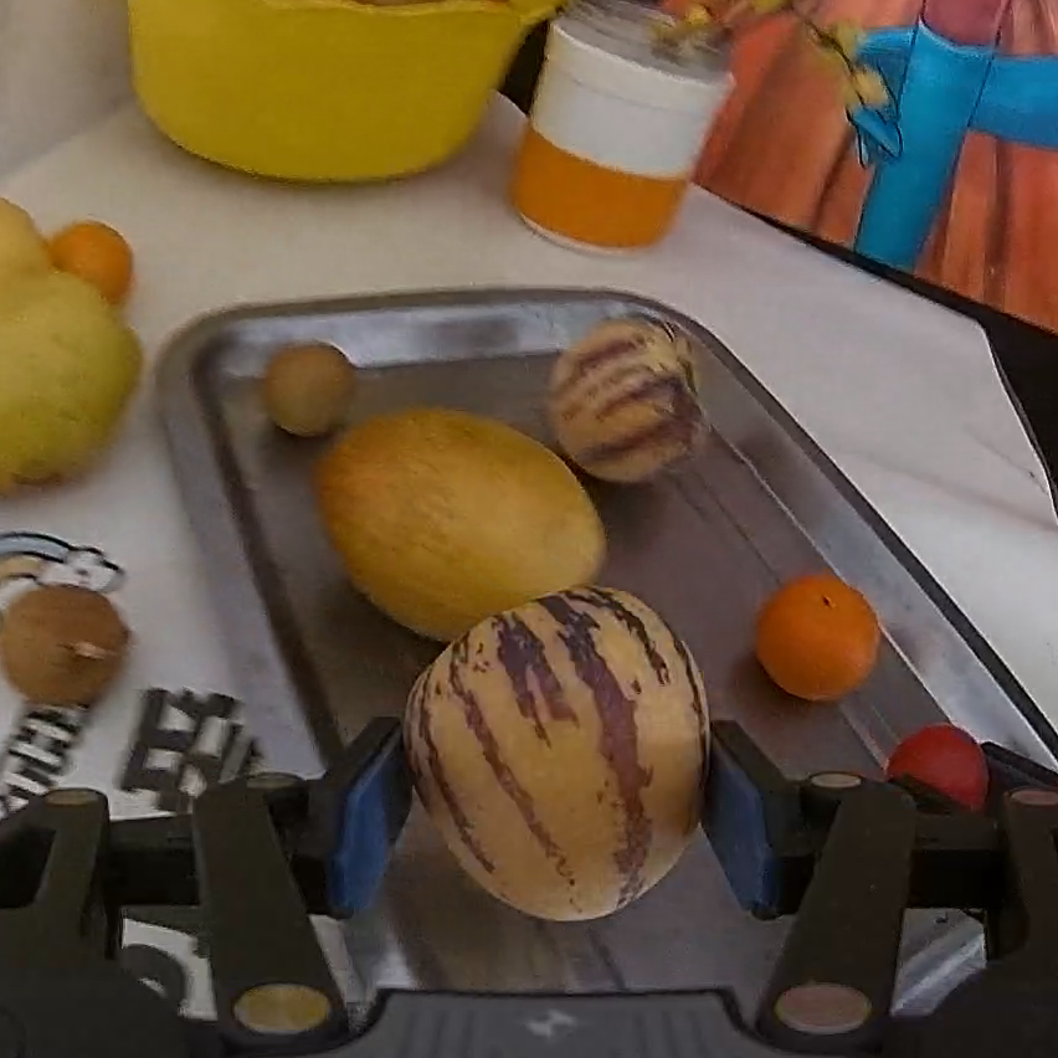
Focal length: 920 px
The direct distance between the striped melon at pixel (561, 724) and the metal tray at pixel (755, 512) works out to 8 inches.
Of the small brown fruit at pixel (58, 646) and the striped melon at pixel (561, 724), the more distant from the viewpoint is the small brown fruit.
